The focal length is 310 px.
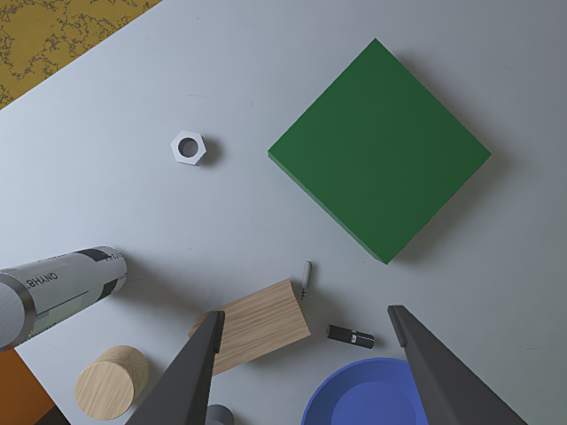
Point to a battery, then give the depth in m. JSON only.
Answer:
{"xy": [350, 336], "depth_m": 0.326}

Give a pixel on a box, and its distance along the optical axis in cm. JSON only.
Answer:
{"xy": [378, 152], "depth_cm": 29.7}

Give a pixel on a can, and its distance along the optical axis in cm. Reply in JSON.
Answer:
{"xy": [55, 290], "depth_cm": 22.0}

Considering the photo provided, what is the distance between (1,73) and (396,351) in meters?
1.288

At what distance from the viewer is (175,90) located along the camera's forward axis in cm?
32.7

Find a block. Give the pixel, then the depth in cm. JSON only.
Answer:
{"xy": [258, 325], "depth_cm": 28.6}

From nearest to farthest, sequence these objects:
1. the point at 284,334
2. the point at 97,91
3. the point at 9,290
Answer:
the point at 9,290
the point at 284,334
the point at 97,91

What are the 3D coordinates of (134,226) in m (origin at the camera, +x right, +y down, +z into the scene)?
(-0.161, 0.015, 0.329)

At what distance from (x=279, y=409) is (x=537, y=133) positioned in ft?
1.381

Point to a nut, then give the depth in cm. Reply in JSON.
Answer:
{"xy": [181, 144], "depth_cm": 31.9}

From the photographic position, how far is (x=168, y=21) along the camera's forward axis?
1.065ft

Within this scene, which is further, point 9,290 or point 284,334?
point 284,334

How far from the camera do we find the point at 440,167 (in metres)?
0.299

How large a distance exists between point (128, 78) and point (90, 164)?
0.100 metres

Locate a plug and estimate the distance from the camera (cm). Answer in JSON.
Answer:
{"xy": [306, 278], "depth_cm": 32.8}

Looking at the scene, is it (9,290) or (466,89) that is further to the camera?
(466,89)

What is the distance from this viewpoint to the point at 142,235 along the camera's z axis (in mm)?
330

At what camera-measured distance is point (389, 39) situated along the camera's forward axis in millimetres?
332

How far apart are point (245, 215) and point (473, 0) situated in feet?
1.125

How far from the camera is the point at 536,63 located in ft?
1.110

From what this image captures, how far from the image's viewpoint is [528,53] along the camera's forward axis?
33.8 cm

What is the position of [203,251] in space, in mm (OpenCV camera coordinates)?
(-87, 42, 332)

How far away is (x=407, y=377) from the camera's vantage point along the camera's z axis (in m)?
0.330
